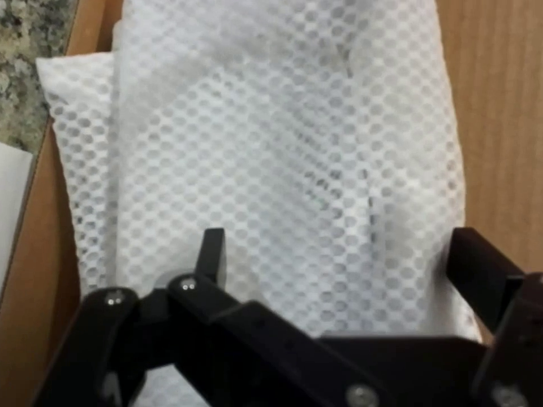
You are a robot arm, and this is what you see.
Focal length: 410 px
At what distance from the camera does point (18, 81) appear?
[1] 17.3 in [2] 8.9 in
2
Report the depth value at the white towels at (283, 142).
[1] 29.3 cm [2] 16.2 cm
2
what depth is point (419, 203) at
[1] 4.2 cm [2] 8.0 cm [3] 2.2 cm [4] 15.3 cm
4
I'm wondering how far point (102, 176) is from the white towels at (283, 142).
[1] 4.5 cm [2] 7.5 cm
2
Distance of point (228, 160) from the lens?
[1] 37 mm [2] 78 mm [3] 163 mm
3
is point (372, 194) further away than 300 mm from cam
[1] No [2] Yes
1
